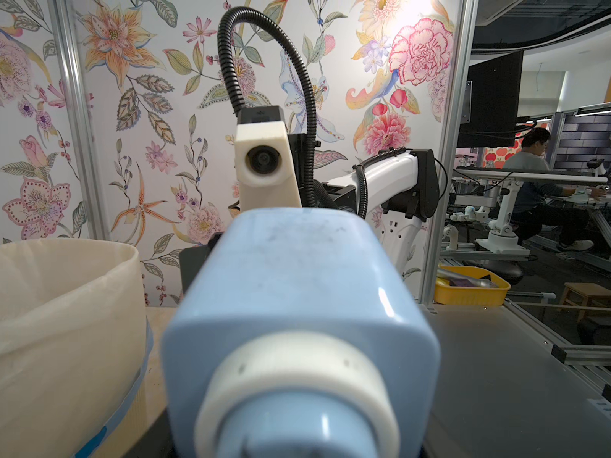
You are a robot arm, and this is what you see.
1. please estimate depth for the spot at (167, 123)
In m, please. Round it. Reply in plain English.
The camera is separated from the spot at (167, 123) by 0.72 m.
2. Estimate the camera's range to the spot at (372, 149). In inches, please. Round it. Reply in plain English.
Relative to the camera, the spot at (372, 149) sits at a depth of 29 in.
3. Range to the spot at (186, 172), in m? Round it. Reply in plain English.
Looking through the camera, the spot at (186, 172) is about 0.75 m away.
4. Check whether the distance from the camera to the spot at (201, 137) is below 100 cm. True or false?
true
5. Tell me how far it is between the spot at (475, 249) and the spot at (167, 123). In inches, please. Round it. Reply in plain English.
The spot at (167, 123) lies at a distance from the spot at (475, 249) of about 57 in.
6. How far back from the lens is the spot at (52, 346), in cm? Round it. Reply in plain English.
The estimated depth of the spot at (52, 346) from the camera is 24 cm.
